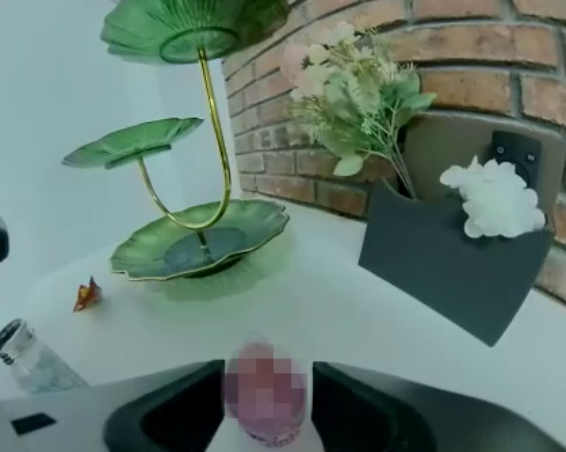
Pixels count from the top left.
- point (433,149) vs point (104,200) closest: Point (433,149)
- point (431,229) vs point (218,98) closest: Point (431,229)
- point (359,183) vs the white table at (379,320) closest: The white table at (379,320)
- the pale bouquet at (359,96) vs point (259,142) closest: The pale bouquet at (359,96)
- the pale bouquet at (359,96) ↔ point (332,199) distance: 233 mm
